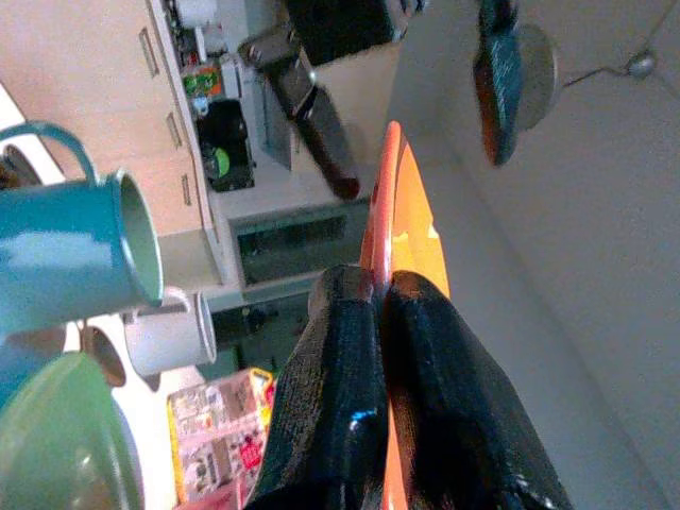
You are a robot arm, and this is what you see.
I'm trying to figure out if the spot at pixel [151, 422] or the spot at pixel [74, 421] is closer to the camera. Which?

The spot at pixel [74, 421]

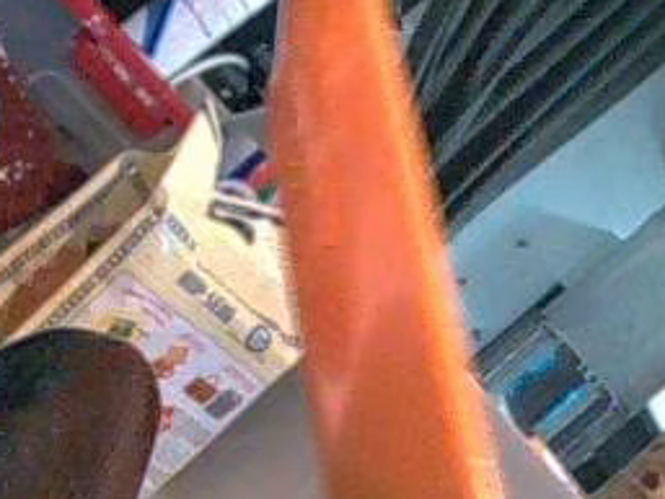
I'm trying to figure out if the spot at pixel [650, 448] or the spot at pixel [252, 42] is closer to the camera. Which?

The spot at pixel [650, 448]

